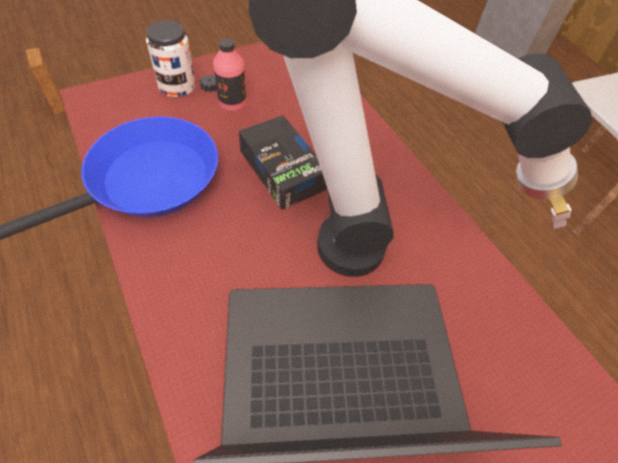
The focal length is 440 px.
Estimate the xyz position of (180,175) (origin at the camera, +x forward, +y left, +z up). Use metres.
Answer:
(0.847, 0.247, 0.108)

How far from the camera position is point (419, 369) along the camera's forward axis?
65.7cm

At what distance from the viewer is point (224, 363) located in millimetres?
658

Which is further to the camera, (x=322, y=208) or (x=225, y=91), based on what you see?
(x=225, y=91)

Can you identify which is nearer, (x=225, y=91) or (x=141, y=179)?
(x=141, y=179)

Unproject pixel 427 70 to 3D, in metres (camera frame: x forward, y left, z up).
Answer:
(0.449, -0.122, 0.167)

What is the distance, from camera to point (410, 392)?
2.092ft

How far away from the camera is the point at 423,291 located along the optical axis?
0.729 m

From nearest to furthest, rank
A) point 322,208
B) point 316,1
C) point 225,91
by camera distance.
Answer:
point 316,1, point 322,208, point 225,91

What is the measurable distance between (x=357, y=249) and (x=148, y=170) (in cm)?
44.0

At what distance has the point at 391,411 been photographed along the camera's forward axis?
621mm

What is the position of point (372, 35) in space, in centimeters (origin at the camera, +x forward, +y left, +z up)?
(40.6, -6.0, 18.3)

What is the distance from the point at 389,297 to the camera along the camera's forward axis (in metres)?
0.720

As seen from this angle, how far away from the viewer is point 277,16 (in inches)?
14.36

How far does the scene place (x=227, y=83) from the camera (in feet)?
2.971

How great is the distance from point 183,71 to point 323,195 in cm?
41.1

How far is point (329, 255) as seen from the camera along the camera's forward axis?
0.731 metres

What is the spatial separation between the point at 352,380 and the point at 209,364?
0.210 metres

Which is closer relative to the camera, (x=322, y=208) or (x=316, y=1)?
(x=316, y=1)

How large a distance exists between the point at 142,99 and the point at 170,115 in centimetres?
8.6

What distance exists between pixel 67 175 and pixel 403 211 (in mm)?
1586

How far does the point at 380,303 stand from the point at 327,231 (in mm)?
148

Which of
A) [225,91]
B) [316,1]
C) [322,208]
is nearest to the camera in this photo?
[316,1]
